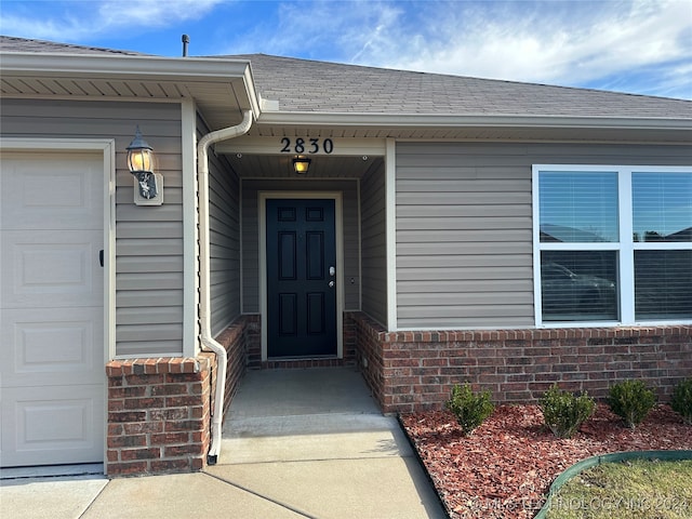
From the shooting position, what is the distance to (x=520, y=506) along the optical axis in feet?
6.77

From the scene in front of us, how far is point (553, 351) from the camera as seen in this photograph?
11.3 ft

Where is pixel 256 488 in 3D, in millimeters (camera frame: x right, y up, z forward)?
(-540, -1383, 2371)

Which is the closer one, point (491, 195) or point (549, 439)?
point (549, 439)

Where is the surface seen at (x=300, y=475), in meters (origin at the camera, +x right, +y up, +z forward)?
(-0.29, -1.38, 2.52)

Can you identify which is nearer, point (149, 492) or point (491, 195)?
point (149, 492)

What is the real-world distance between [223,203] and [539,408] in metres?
3.40

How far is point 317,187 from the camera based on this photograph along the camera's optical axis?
488 cm

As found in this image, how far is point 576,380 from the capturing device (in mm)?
3473

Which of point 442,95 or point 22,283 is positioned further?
point 442,95

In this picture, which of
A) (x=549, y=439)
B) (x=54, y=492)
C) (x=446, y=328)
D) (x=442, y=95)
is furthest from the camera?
(x=442, y=95)

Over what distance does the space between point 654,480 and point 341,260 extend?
3.45 m

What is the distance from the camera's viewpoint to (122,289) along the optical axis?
261cm

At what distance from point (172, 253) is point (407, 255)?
1900mm

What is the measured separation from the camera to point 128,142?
2.64 m

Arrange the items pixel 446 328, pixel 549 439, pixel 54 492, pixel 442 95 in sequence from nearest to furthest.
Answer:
pixel 54 492, pixel 549 439, pixel 446 328, pixel 442 95

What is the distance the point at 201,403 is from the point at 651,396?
3332 mm

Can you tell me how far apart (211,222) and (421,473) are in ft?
7.96

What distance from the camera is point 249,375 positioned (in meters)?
4.50

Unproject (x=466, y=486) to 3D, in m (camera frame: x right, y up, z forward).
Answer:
(0.69, -1.30, 2.25)

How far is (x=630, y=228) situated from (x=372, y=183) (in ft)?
8.07

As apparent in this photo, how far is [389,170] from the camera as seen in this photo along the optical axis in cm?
345

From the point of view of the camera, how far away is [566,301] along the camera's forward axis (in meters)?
3.57
